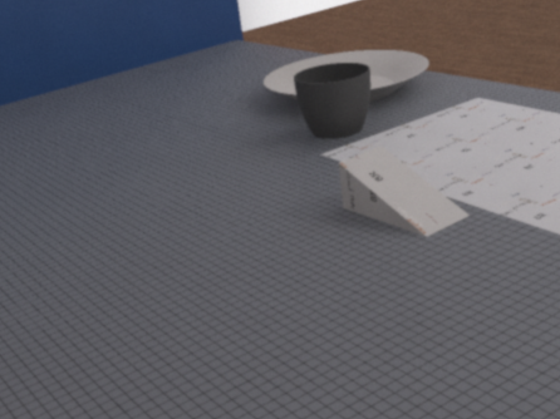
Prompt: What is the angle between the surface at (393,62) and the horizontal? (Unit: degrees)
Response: 31

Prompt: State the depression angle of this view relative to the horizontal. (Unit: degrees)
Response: 23

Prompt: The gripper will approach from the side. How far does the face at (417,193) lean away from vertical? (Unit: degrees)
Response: 67

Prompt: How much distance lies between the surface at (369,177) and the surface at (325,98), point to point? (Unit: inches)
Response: 7.2

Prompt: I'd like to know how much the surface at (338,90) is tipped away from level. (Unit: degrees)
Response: 88

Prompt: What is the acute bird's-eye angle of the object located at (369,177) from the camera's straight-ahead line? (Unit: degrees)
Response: 35

